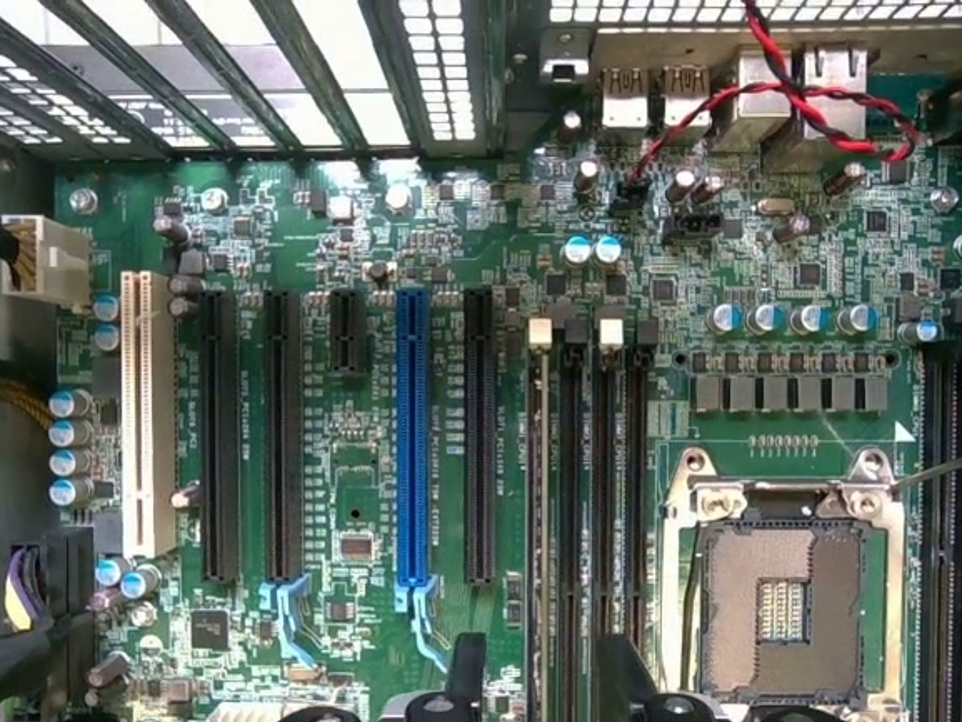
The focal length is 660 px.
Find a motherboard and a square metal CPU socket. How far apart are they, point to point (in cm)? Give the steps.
Motherboard: at (410, 407), depth ≈ 19.9 cm
Square metal CPU socket: at (781, 579), depth ≈ 20.6 cm
Difference in the image plane ≈ 12.8 cm
Depth difference = 20.6 − 19.9 = 0.7 cm
Straight-line distance = √(difference in the image plane² + depth difference²) = √(12.8² + 0.7²) = 12.8 cm
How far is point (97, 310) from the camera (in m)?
0.201
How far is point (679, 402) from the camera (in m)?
0.207
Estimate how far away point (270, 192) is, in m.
0.208
